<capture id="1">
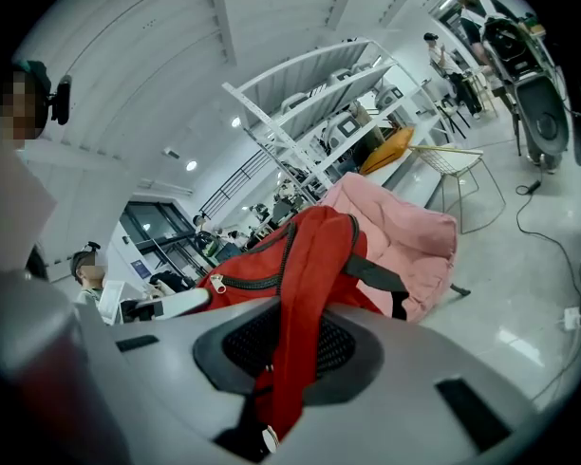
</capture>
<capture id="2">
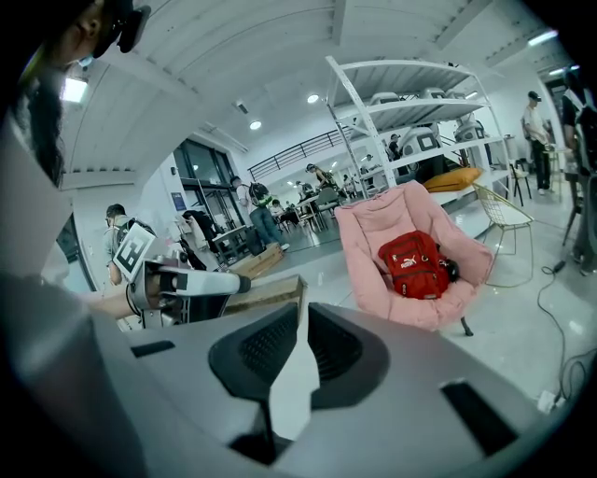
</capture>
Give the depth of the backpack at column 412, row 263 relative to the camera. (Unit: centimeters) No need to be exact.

59

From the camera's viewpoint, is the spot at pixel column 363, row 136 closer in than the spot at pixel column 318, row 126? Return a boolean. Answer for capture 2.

True

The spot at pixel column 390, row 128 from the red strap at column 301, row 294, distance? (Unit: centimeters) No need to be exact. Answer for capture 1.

603

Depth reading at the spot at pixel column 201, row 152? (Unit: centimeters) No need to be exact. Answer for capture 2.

438

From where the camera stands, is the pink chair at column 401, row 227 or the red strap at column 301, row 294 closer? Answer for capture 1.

red strap

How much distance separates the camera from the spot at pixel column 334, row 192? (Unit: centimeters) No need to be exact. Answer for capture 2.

275

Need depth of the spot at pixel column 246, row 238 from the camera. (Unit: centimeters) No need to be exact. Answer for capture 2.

212

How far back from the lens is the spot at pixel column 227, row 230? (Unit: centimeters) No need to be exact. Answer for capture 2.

458

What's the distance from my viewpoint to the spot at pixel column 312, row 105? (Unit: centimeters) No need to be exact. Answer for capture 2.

480

